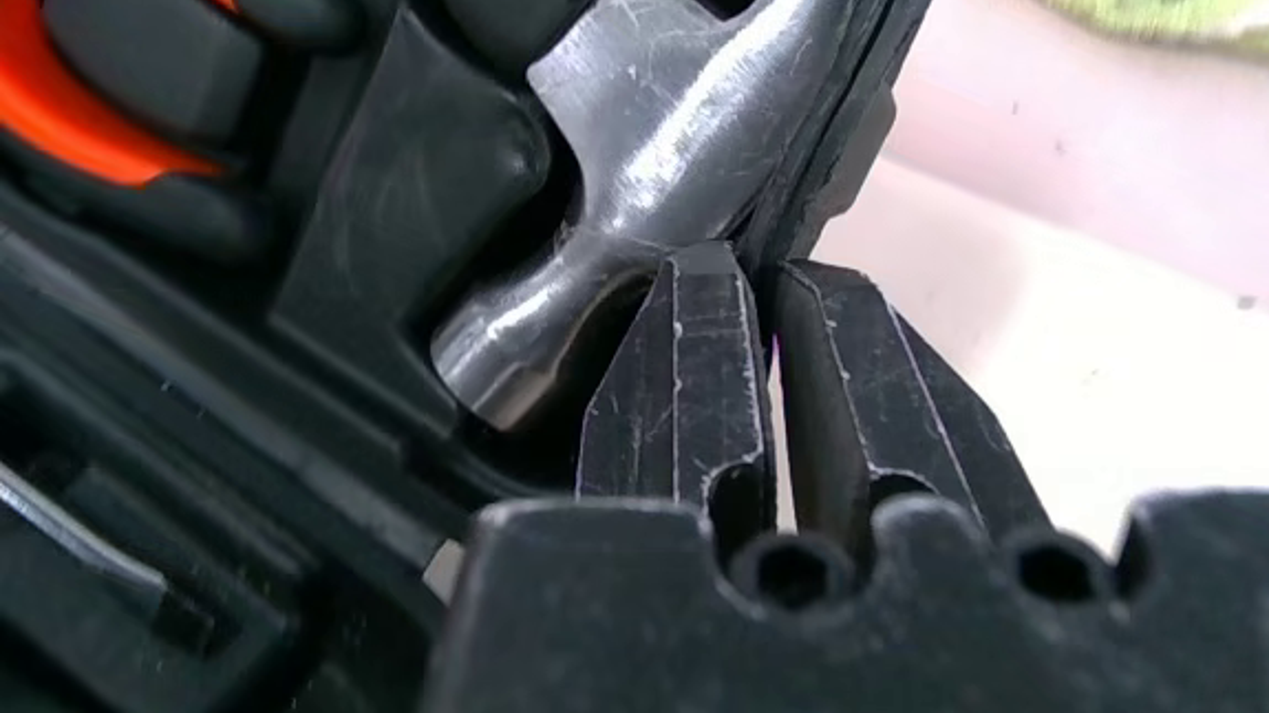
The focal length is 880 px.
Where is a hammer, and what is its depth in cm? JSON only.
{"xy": [678, 102], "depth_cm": 8.9}
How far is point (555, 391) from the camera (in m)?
0.101
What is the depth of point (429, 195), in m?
0.097
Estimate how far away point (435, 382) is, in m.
0.101
